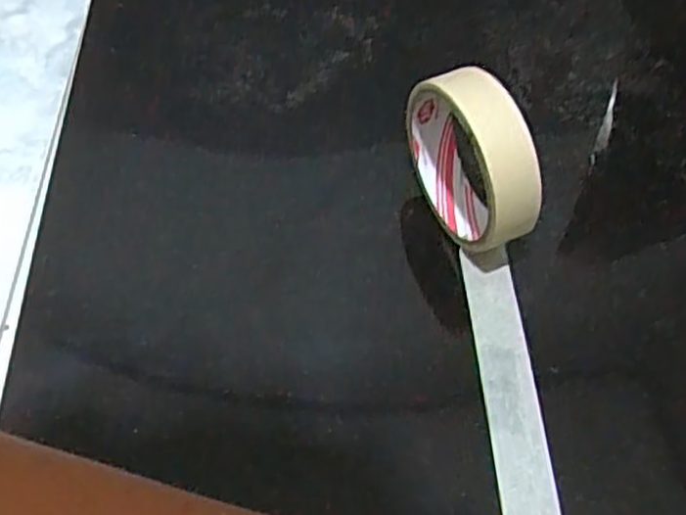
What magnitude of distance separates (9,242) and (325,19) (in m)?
0.250

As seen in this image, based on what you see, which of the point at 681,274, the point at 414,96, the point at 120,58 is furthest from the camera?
the point at 681,274

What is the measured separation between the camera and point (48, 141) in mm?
445

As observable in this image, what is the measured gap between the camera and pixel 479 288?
376 mm

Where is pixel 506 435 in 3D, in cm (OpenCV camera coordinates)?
(7.4, 8.0, 32.9)

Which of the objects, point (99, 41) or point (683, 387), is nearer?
point (99, 41)

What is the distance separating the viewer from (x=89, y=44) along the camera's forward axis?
48.2 cm

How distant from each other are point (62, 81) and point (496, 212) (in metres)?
0.302

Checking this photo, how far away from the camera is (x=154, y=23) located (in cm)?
48.2

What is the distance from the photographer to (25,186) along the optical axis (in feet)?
1.386

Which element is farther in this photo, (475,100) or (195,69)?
(195,69)

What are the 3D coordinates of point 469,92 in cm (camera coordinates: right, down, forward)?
(5.8, -7.6, 33.5)

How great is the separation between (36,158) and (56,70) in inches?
3.13

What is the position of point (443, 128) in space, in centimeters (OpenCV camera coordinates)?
(5.3, -6.8, 38.3)

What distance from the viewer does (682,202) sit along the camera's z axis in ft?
1.658

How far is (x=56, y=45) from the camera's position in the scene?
49.1 centimetres

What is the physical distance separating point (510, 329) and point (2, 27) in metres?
0.399

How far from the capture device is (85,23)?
49.9 cm

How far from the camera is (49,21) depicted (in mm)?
505

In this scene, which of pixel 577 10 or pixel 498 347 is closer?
pixel 498 347

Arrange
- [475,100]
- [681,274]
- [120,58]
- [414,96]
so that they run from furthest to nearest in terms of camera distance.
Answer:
1. [681,274]
2. [120,58]
3. [414,96]
4. [475,100]

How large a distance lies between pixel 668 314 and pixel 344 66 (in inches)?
11.72

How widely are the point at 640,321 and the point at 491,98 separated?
293 mm
